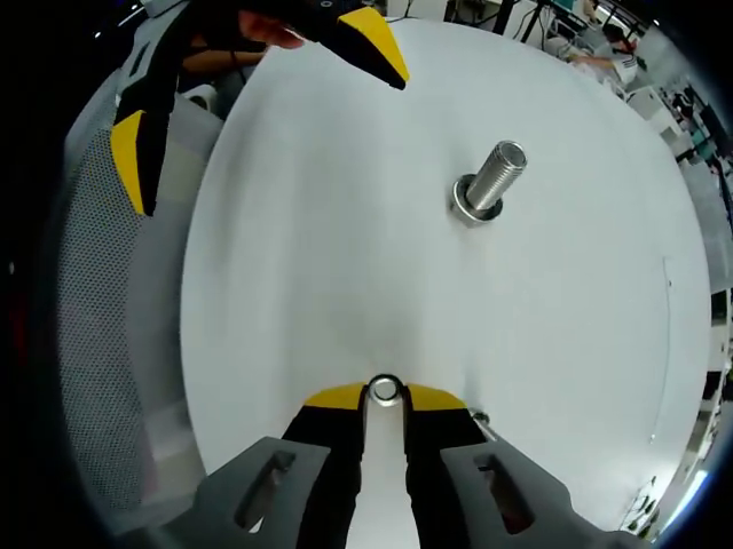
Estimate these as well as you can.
> how far apart the spot at pixel (x=463, y=311) and the washer near (x=383, y=390)
Answer in cm. Round it. Leave out the unit.
7
> Identify the one closer to the camera: the washer near (x=383, y=390) or the spot at pixel (x=385, y=305).
washer near (x=383, y=390)
> The spot at pixel (x=251, y=360) — depth, in cm? Round it. Leave out the unit.
14
